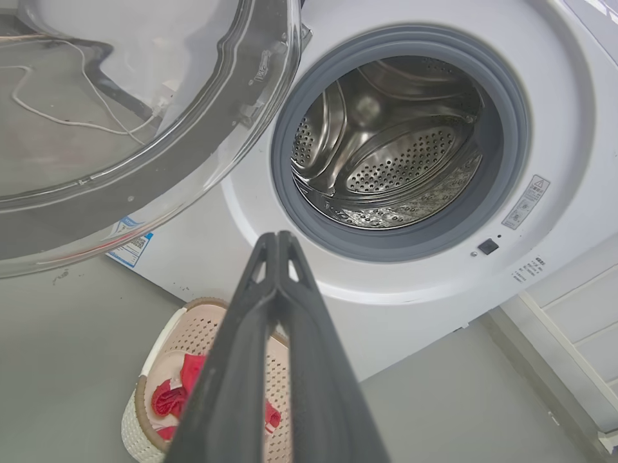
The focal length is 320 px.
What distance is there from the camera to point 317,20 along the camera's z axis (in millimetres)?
366

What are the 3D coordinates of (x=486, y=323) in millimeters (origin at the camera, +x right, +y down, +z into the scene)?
(900, 467, 1681)

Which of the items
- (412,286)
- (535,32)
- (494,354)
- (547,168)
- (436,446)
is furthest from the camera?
(494,354)

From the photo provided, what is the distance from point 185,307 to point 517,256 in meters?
0.512

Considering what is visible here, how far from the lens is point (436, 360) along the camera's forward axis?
1.177m

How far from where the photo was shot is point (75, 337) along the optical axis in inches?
19.60

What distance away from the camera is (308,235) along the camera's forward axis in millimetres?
527

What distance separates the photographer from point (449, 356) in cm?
125.5

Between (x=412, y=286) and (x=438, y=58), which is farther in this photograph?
(x=412, y=286)

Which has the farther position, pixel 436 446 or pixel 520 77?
pixel 436 446

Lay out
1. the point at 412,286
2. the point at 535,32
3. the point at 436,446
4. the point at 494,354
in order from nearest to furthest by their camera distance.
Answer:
the point at 535,32 → the point at 412,286 → the point at 436,446 → the point at 494,354

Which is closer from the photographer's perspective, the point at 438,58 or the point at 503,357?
the point at 438,58

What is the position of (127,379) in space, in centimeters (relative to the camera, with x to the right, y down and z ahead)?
(-30.4, 25.0, 50.8)

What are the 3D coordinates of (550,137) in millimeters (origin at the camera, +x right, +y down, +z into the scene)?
(307, -120, 415)

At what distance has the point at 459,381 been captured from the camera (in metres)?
1.183

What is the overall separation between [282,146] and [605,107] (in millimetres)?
396

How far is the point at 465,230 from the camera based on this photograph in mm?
500

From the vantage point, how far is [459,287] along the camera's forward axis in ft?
1.792

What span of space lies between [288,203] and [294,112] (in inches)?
5.59

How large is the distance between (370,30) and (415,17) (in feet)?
0.167

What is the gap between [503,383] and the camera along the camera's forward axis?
1.373m

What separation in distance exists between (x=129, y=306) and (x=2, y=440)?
263 mm

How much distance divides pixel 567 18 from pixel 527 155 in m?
0.159
